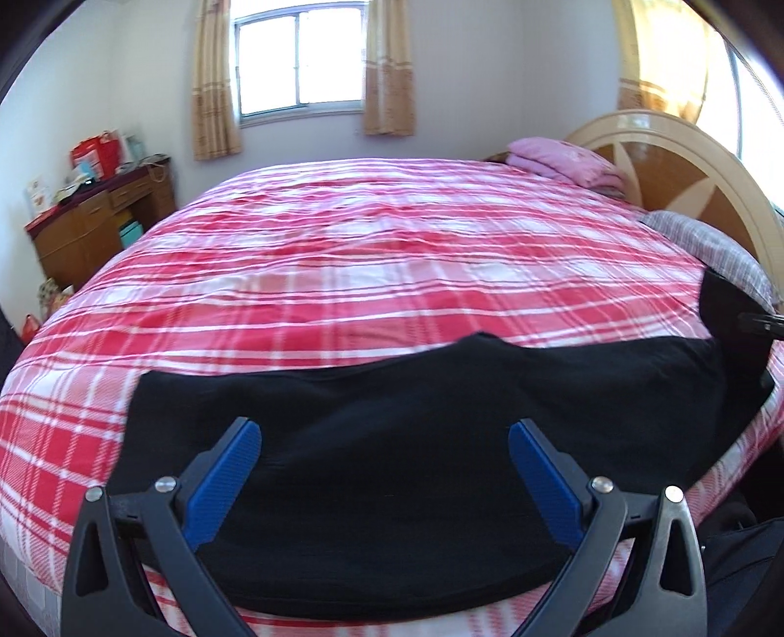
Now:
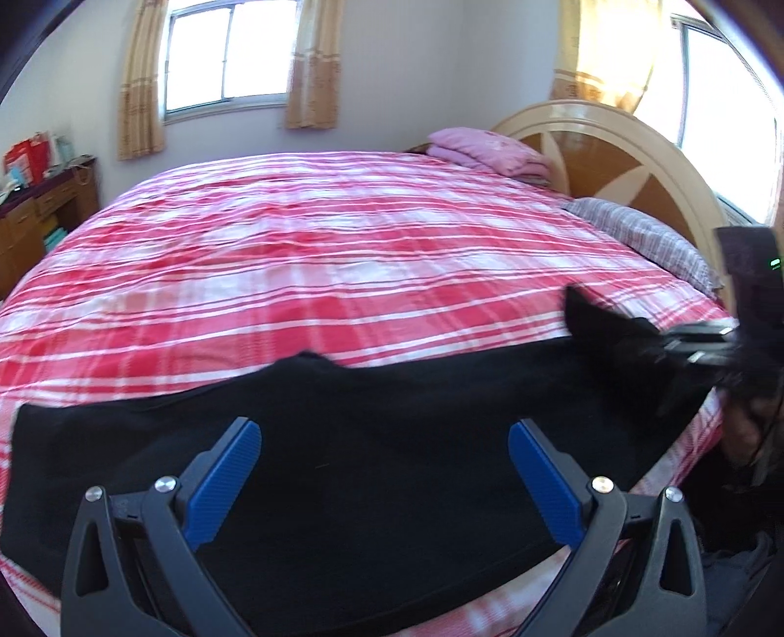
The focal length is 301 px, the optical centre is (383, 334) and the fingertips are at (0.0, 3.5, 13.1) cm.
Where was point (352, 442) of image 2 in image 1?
[532, 409]
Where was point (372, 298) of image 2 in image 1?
[509, 295]
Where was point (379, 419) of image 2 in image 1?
[548, 391]
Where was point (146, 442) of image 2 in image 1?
[331, 412]
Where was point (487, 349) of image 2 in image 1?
[608, 342]
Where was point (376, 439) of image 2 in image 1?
[548, 407]
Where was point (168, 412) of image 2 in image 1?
[355, 382]
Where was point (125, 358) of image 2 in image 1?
[277, 333]
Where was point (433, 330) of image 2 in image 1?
[564, 324]
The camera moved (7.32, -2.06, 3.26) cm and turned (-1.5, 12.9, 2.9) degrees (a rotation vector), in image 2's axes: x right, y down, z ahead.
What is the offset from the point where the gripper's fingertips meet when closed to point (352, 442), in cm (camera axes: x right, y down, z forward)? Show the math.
Match in image 1: (532, 409)
Lens distortion: too large to triangulate
Depth by eye ≈ 15.7 cm
Right of the camera ≈ -1.7 cm
Down from the camera ≈ 6.0 cm
Offset = (right, down, depth) − fingertips = (-1.7, 6.0, 15.7) − (0.0, 3.5, 13.1) = (-1.7, 2.5, 2.6) cm
Between the fingers? no
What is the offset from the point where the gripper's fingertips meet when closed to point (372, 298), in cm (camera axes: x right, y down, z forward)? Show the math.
Match in image 1: (509, 295)
Lens distortion: too large to triangulate
Depth by eye ≈ 28.6 cm
Right of the camera = (x − centre x) × depth ÷ focal length = (372 − 383) × 28.6 ÷ 301 = -1.0 cm
Down from the camera = (y − centre y) × depth ÷ focal length = (298 − 334) × 28.6 ÷ 301 = -3.4 cm
Offset = (right, down, depth) − fingertips = (-1.0, -3.4, 28.6) − (0.0, 3.5, 13.1) = (-1.0, -6.9, 15.5) cm
Between the fingers? no
